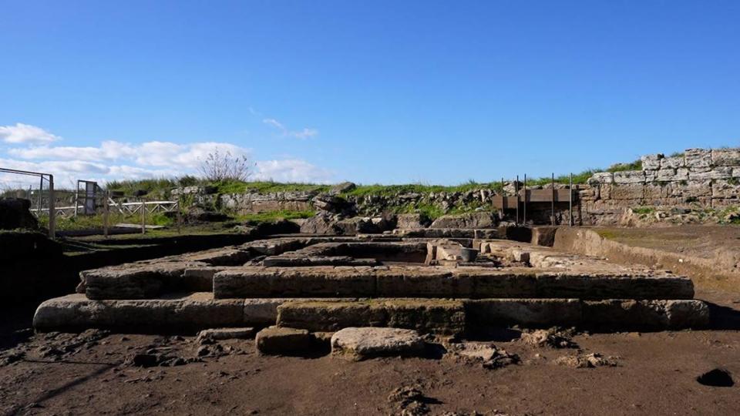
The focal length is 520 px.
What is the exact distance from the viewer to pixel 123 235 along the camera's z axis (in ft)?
44.5

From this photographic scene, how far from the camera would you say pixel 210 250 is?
9188 mm

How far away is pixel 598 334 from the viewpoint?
4719mm

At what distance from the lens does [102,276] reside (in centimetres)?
534

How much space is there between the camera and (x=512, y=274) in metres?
5.12

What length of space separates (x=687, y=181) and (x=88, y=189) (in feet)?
60.2

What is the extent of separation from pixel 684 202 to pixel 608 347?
1531 cm

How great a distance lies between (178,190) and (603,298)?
24.6 meters

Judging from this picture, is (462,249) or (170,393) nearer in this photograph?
(170,393)

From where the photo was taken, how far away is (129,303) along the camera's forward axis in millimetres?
5164

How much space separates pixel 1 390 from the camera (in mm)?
3555

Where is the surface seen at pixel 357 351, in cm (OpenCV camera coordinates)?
(-10, 110, 399)

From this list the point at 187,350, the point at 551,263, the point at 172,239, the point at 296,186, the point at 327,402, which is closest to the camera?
the point at 327,402

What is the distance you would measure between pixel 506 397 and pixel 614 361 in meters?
1.17

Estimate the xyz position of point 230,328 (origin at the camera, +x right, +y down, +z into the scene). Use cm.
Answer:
(-130, 113, 487)

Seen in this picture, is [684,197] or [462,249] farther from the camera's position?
[684,197]

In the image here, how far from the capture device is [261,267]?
5613 mm

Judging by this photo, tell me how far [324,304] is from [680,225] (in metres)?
12.2

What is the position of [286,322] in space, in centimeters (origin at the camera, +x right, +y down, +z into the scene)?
(-76, 104, 470)

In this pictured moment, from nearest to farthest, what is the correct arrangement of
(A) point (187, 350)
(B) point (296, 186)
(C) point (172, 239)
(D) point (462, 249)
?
(A) point (187, 350) → (D) point (462, 249) → (C) point (172, 239) → (B) point (296, 186)

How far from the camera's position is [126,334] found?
497 cm

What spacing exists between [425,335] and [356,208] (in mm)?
17131

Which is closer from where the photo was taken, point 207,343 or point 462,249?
point 207,343
